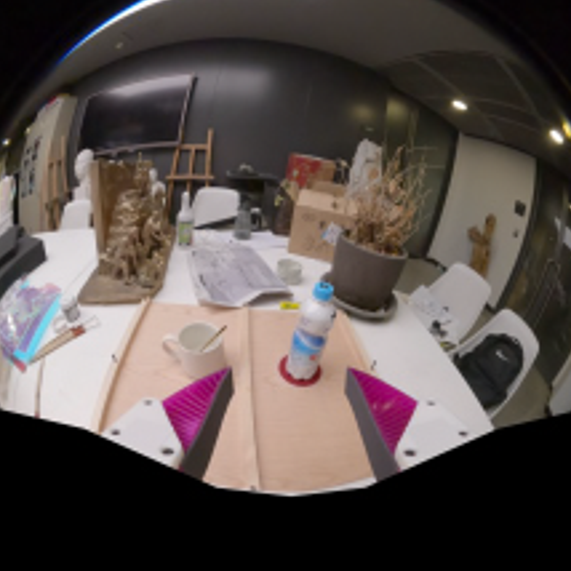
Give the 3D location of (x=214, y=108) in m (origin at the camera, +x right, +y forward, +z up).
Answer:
(-0.744, 1.780, 1.818)

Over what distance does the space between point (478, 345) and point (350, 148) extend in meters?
2.446

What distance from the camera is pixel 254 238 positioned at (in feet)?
3.546

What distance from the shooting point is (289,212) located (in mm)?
1375

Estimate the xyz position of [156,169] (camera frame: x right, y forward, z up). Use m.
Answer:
(-1.390, 1.969, 1.230)

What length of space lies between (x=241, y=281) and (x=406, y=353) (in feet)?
1.741

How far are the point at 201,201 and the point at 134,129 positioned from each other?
1.317 meters

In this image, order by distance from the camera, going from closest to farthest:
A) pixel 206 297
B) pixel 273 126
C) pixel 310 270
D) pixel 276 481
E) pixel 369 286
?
1. pixel 276 481
2. pixel 206 297
3. pixel 369 286
4. pixel 310 270
5. pixel 273 126

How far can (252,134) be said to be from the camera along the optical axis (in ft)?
6.688

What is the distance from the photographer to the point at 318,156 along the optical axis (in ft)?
7.572

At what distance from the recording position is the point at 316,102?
1.955 meters

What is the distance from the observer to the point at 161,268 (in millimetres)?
652

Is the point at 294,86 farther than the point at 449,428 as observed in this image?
Yes

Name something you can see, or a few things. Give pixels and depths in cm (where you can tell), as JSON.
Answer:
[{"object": "white table", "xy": [78, 380]}, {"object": "small red coaster", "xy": [305, 382], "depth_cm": 44.0}, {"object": "tan wooden board", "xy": [273, 436], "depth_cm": 33.0}, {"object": "white cup", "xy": [196, 340], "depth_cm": 43.7}, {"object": "blue-patterned bag", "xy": [30, 321]}, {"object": "potted dry plant", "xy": [369, 262], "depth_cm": 59.5}]

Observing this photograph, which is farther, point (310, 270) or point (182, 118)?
point (182, 118)

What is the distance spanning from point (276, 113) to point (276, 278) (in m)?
2.164

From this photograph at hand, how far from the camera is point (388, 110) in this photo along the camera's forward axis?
2.149 m

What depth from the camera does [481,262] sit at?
90.19 inches
